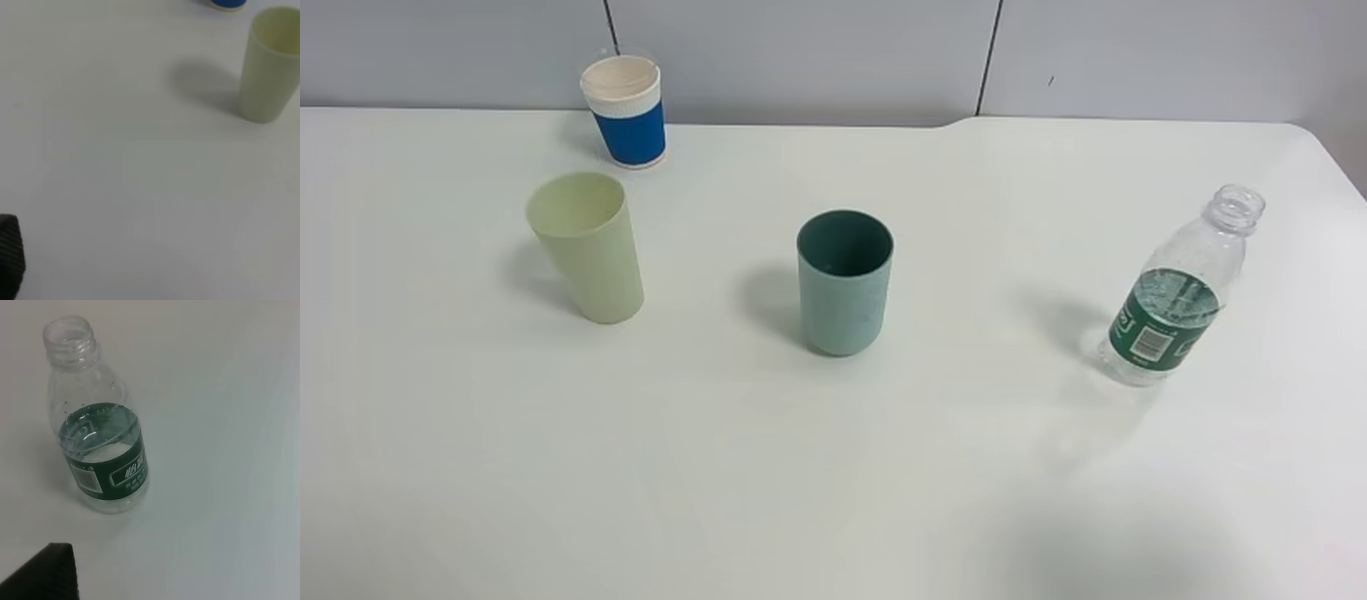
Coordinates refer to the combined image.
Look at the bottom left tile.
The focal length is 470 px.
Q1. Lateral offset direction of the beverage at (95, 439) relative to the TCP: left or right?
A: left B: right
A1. A

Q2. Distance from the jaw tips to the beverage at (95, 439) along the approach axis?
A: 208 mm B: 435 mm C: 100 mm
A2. A

